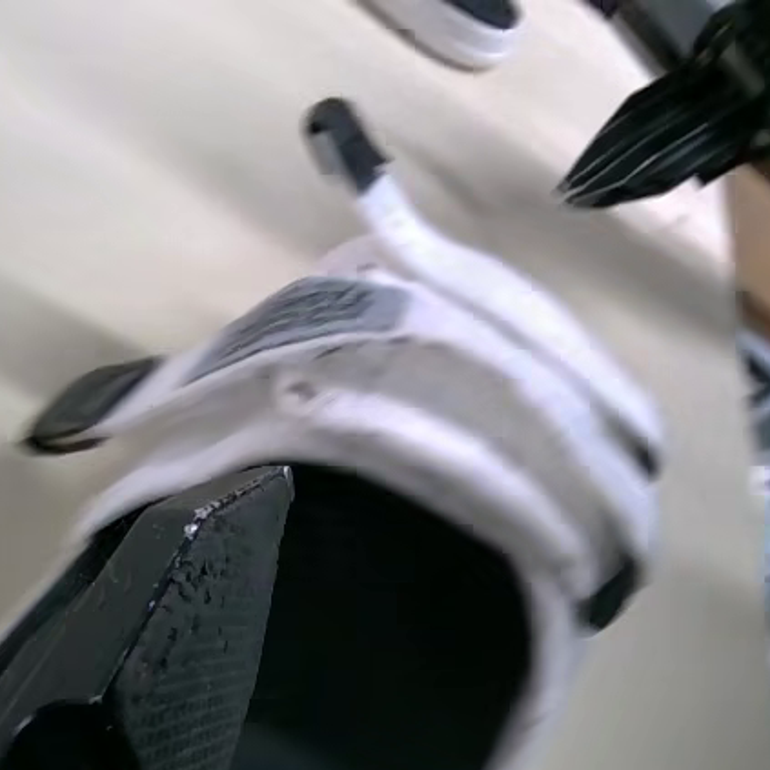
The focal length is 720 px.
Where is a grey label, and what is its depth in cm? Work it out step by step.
Pixel: (314, 308)
Opposite edges: (220, 338), (402, 291)
Span in pixels = sqrt((402 - 220)^2 + (338 - 291)^2) = 188 px
True span ≈ 3.3 cm
Depth = focal length * true span / span in pixels = 720 * 3.3 / 188 = 12.6 cm
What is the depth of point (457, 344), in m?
0.114
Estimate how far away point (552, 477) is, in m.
0.117
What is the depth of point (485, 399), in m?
0.115
